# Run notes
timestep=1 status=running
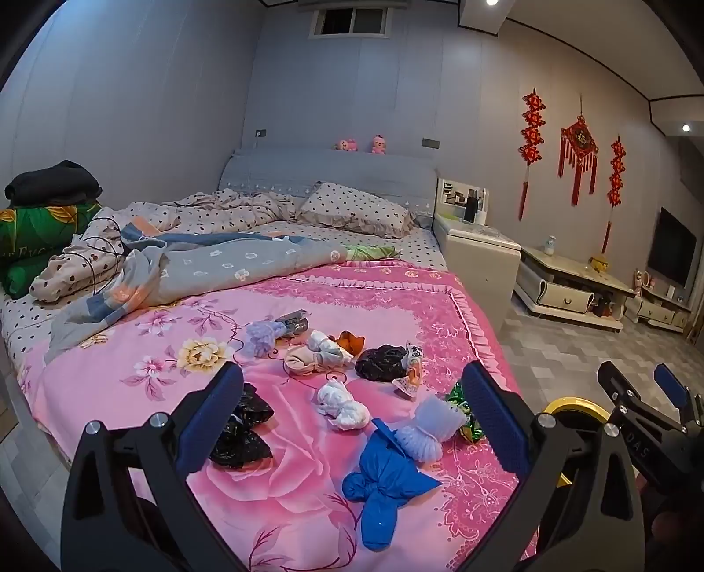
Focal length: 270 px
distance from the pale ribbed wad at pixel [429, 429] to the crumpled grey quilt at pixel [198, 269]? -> ~74.5 cm
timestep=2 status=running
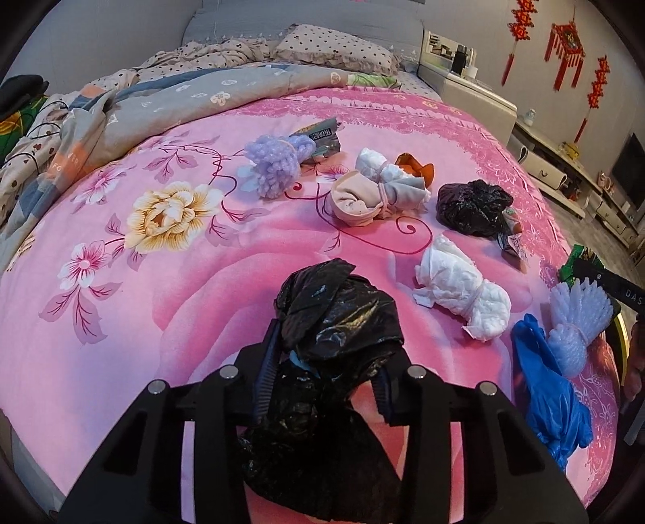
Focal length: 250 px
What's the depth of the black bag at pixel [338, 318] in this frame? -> 9.1 cm.
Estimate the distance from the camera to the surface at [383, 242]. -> Around 20.9 cm.
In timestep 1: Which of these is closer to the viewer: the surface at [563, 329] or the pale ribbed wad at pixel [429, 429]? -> It looks like the pale ribbed wad at pixel [429, 429] is nearer.
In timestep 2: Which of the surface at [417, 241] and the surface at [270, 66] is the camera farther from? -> I'd go with the surface at [270, 66].
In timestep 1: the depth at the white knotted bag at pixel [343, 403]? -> Looks like 32.4 cm.
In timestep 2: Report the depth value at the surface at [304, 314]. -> Somewhere near 9.4 cm.
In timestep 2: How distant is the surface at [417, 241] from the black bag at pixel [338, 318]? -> It comes to 15.2 cm.
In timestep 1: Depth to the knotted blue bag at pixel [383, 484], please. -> Close to 20.6 cm.
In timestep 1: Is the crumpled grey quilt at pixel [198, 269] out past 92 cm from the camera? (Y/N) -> N.
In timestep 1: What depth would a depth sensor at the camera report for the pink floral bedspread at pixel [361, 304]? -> Somewhere near 68.5 cm.
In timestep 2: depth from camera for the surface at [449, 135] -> About 40.6 cm from the camera.
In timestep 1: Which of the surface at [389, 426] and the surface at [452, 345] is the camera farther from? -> The surface at [452, 345].
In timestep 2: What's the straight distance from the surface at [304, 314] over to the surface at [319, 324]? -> Roughly 0.7 cm.
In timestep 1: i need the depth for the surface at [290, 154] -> Depth: 227.7 cm.
